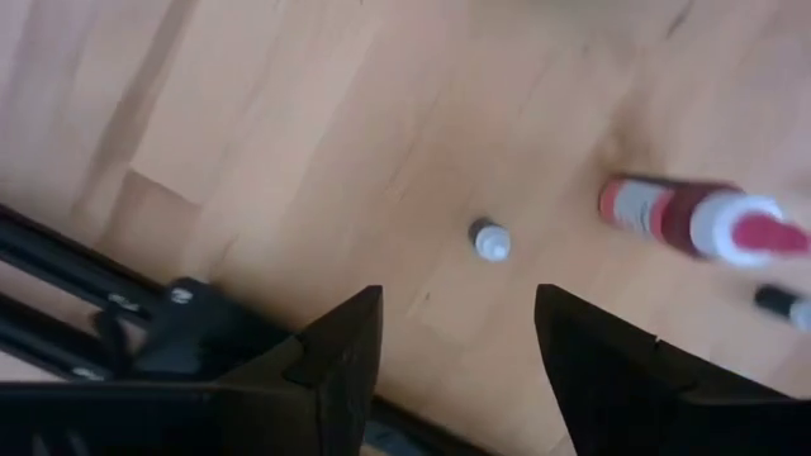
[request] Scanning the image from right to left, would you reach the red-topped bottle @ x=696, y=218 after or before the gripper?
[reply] before
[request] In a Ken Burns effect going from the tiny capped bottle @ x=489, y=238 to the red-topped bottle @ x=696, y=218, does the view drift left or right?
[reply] right
